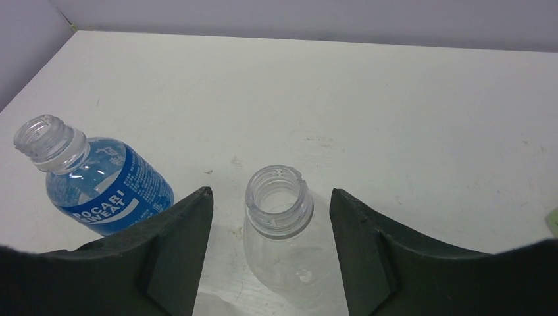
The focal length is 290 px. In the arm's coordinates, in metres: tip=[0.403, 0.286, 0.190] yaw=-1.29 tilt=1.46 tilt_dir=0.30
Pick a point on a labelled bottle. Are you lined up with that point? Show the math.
Labelled bottle: pixel (107, 189)
Spot straight below the gripper: (301, 269)
Error right in the picture ≈ -0.111 m
Error up in the picture ≈ 0.019 m
Picture right, in the arm's axes = (cos(yaw), sin(yaw)) = (cos(-1.29), sin(-1.29)) = (0.277, -0.961)
Picture up, in the arm's axes = (-sin(yaw), cos(yaw)) = (0.961, 0.277)
Move = error right × picture right + error up × picture up = -0.111 × (0.277, -0.961) + 0.019 × (0.961, 0.277) = (-0.012, 0.112) m
Goal = tip + move = (0.403, 0.286) + (-0.012, 0.112) = (0.391, 0.398) m
Length of the move = √((-0.012)² + 0.112²) = 0.113 m
Lined up (within 0.02 m)? 0.113 ≥ 0.02, so no
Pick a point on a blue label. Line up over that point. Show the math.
Blue label: pixel (138, 195)
Spot straight below the gripper: (301, 269)
Error right in the picture ≈ -0.104 m
Error up in the picture ≈ 0.024 m
Picture right, in the arm's axes = (cos(yaw), sin(yaw)) = (cos(-1.29), sin(-1.29)) = (0.277, -0.961)
Picture up, in the arm's axes = (-sin(yaw), cos(yaw)) = (0.961, 0.277)
Move = error right × picture right + error up × picture up = -0.104 × (0.277, -0.961) + 0.024 × (0.961, 0.277) = (-0.006, 0.107) m
Goal = tip + move = (0.403, 0.286) + (-0.006, 0.107) = (0.397, 0.393) m
Length of the move = √((-0.006)² + 0.107²) = 0.107 m
Already lined up (within 0.02 m)? 0.107 ≥ 0.02, so no
